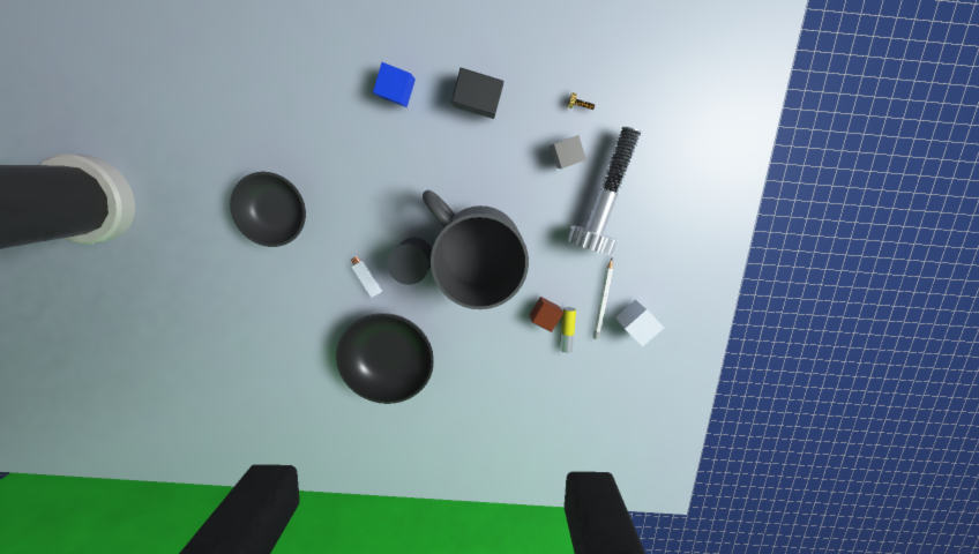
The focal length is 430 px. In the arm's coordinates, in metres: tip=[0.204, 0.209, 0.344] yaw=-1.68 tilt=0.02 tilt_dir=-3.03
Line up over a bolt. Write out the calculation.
Bolt: at (606, 197)
Spot straight below the gripper: (475, 231)
Gap right in the picture ≈ 0.128 m
Gap up in the picture ≈ 0.041 m
Picture right, in the arm's axes = (cos(yaw), sin(yaw)) = (cos(-1.68), sin(-1.68)) = (-0.109, -0.994)
Picture up, in the arm's axes = (-sin(yaw), cos(yaw)) = (0.994, -0.109)
Move = gap right * picture right + gap up * picture up = 0.128 * (-0.109, -0.994) + 0.041 * (0.994, -0.109) = (0.027, -0.132) m
New position = tip + move = (0.204, 0.209) + (0.027, -0.132) = (0.231, 0.077) m
Length of the move = sqrt(0.027^2 + (-0.132)^2) = 0.135 m
Lined up before the move (within 0.02 m)? 0.135 >= 0.02, so no
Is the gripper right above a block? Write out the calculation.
Block: at (546, 314)
Spot straight below the gripper: (475, 231)
Gap right in the picture ≈ 0.078 m
Gap up in the picture ≈ -0.083 m
Picture right, in the arm's axes = (cos(yaw), sin(yaw)) = (cos(-1.68), sin(-1.68)) = (-0.109, -0.994)
Picture up, in the arm's axes = (-sin(yaw), cos(yaw)) = (0.994, -0.109)
Move = gap right * picture right + gap up * picture up = 0.078 * (-0.109, -0.994) + (-0.083) * (0.994, -0.109) = (-0.091, -0.068) m
New position = tip + move = (0.204, 0.209) + (-0.091, -0.068) = (0.113, 0.141) m
Length of the move = sqrt((-0.091)^2 + (-0.068)^2) = 0.114 m
Lined up (within 0.02 m)? 0.114 >= 0.02, so no
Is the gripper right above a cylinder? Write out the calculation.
Cylinder: at (410, 261)
Spot straight below the gripper: (475, 231)
Gap right in the picture ≈ -0.064 m
Gap up in the picture ≈ -0.025 m
Picture right, in the arm's axes = (cos(yaw), sin(yaw)) = (cos(-1.68), sin(-1.68)) = (-0.109, -0.994)
Picture up, in the arm's axes = (-sin(yaw), cos(yaw)) = (0.994, -0.109)
Move = gap right * picture right + gap up * picture up = -0.064 * (-0.109, -0.994) + (-0.025) * (0.994, -0.109) = (-0.018, 0.066) m
New position = tip + move = (0.204, 0.209) + (-0.018, 0.066) = (0.186, 0.275) m
Length of the move = sqrt((-0.018)^2 + 0.066^2) = 0.068 m
Lined up (within 0.02 m)? 0.068 >= 0.02, so no
